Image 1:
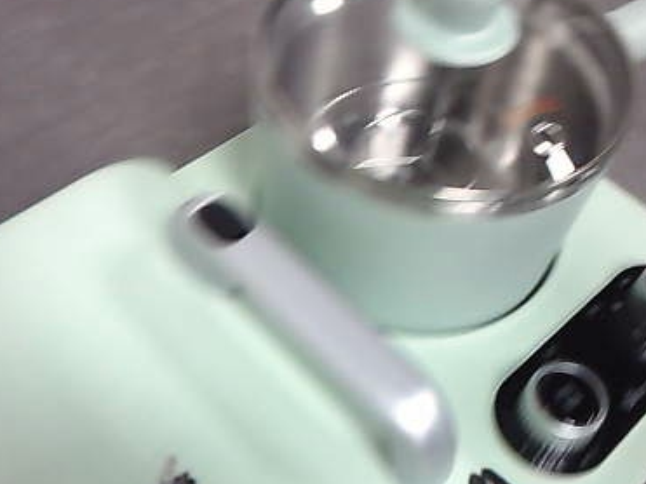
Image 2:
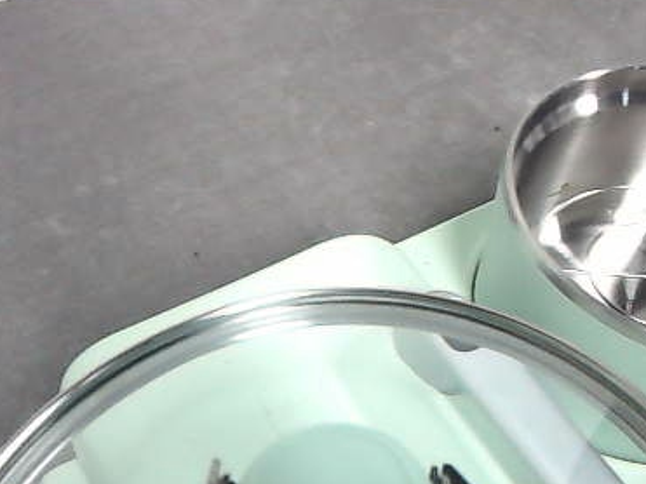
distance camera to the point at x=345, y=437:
11.3 cm
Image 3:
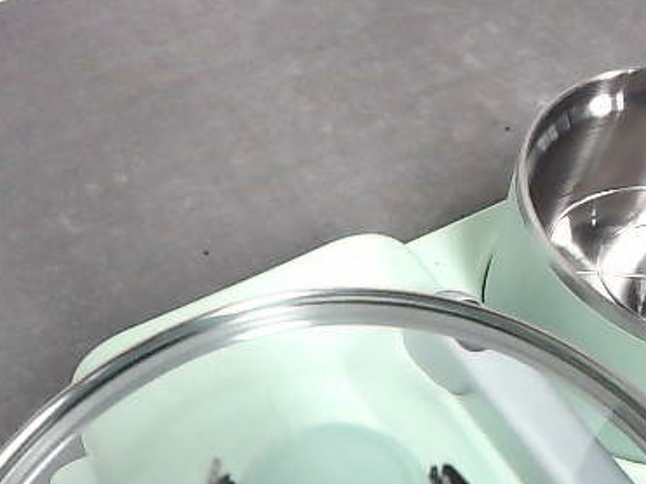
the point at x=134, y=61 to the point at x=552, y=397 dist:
40.8 cm
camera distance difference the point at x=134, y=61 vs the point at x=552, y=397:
29.6 cm
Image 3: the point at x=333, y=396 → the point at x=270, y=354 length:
3.1 cm
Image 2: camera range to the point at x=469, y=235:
41.1 cm
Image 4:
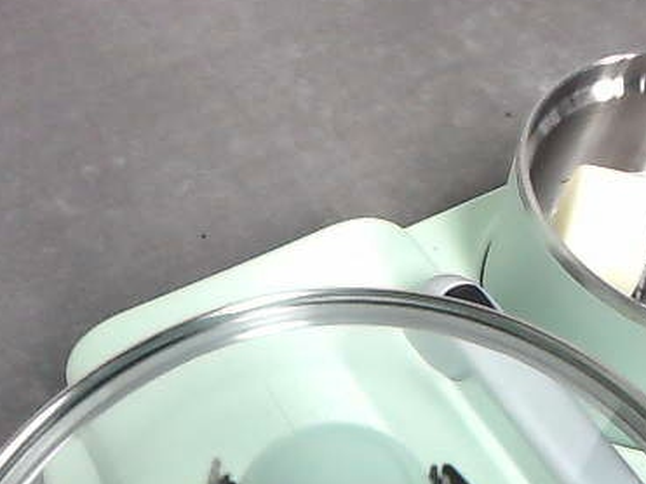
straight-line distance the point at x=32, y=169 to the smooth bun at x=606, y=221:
33.9 cm
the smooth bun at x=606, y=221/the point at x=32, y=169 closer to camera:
the smooth bun at x=606, y=221
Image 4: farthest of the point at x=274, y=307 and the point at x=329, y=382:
the point at x=329, y=382
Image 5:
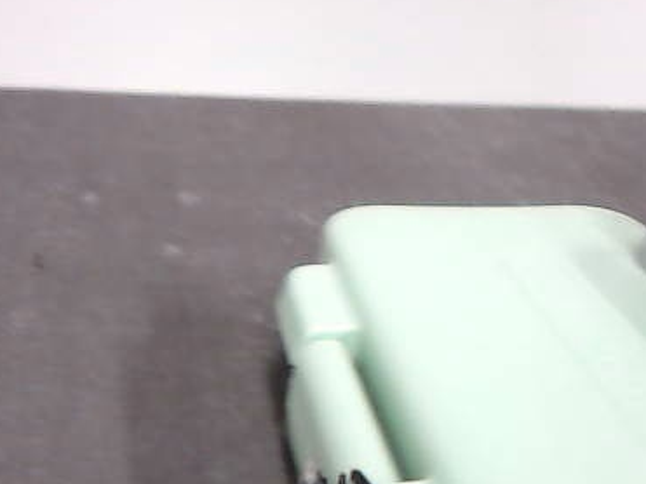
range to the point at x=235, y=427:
35.3 cm
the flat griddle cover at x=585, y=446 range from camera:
23.8 cm
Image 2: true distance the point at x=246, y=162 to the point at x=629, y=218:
24.0 cm
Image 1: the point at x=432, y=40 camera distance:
31.6 cm
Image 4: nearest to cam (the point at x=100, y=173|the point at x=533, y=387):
the point at x=533, y=387
